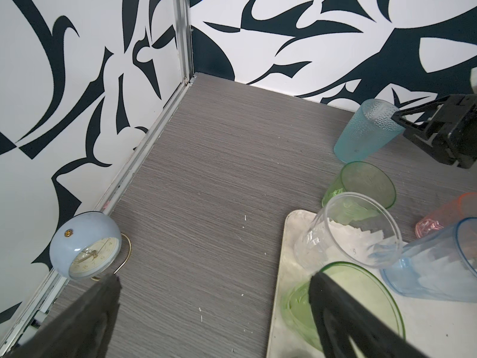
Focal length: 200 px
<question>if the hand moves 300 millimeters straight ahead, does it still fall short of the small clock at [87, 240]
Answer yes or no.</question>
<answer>No</answer>
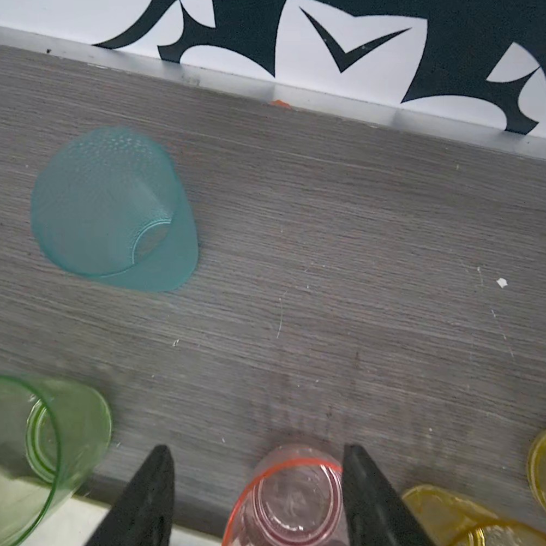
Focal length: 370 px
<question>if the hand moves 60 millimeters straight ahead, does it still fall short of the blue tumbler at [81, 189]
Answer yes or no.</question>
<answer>Yes</answer>
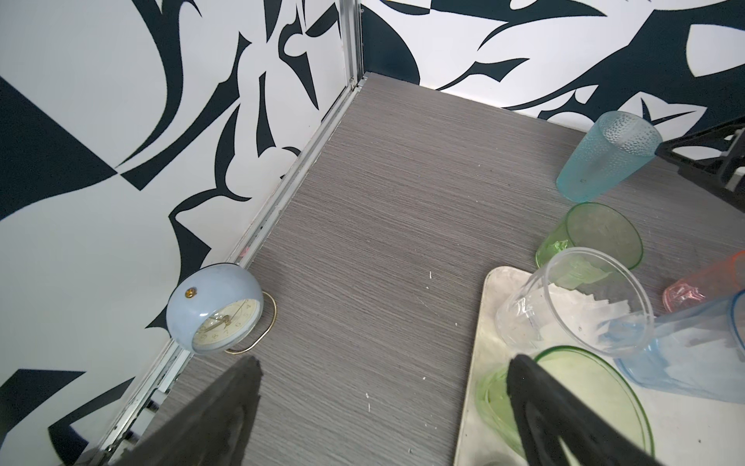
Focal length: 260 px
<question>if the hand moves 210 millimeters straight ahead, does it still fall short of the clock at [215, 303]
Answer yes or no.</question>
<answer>No</answer>
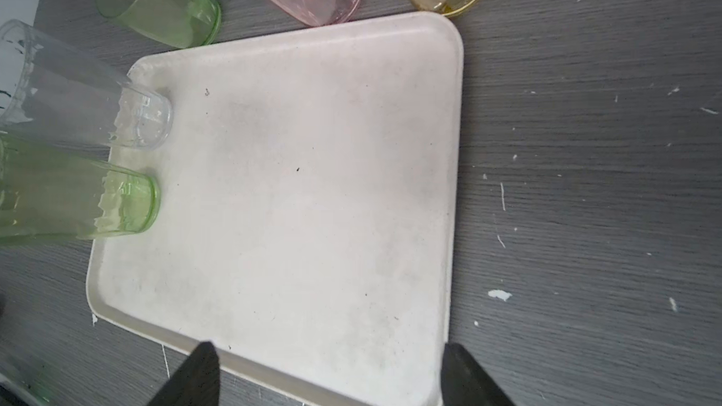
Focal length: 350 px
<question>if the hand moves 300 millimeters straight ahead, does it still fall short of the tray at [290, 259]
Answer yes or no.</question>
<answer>No</answer>
